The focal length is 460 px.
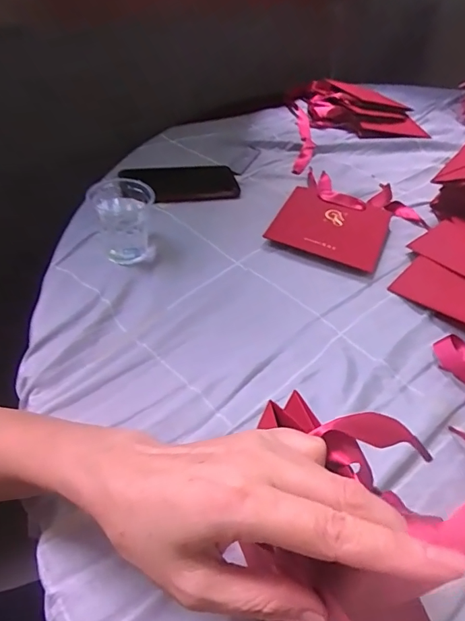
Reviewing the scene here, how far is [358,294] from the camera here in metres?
0.53

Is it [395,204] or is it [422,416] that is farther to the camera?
[395,204]

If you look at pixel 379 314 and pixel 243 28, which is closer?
pixel 379 314

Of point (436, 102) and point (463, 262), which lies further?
point (436, 102)

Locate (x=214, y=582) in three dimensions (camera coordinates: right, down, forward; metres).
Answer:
(-0.007, 0.111, 0.187)

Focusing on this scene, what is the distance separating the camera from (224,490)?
0.589ft

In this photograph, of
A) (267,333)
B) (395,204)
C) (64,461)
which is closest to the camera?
(64,461)

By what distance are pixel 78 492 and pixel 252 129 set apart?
713 millimetres

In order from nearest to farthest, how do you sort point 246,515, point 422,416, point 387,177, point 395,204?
point 246,515, point 422,416, point 395,204, point 387,177

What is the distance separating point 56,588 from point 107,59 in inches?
28.55

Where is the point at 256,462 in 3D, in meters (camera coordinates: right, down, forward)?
(0.010, 0.064, 0.192)

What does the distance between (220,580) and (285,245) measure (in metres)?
0.44

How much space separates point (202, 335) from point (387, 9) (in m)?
1.01

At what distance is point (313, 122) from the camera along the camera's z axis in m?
0.86

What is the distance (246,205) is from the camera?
64.5cm

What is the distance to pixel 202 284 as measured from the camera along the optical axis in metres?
0.52

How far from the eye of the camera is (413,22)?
3.818 ft

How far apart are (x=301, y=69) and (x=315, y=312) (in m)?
0.88

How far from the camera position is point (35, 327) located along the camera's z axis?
0.45 meters

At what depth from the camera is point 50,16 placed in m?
0.63

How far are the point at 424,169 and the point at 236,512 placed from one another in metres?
0.75

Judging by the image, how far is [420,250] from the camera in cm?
57.6

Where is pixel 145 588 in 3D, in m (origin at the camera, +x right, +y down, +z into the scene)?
(-0.057, 0.183, 0.301)
